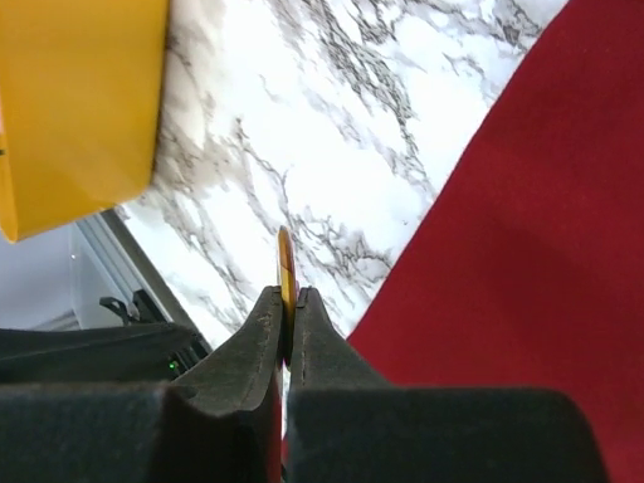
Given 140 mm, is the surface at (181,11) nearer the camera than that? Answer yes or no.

No.

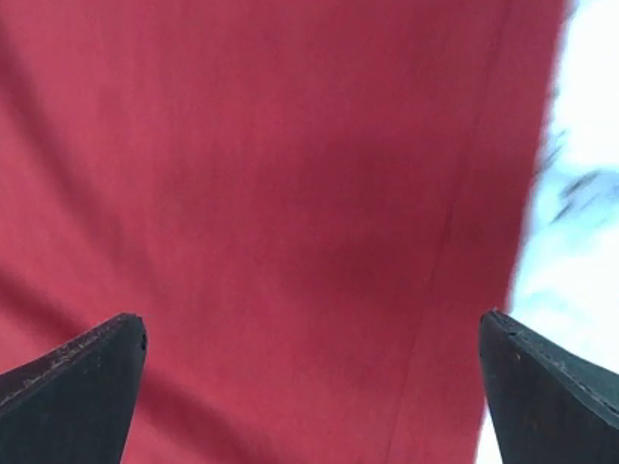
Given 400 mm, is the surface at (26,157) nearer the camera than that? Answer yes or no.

Yes.

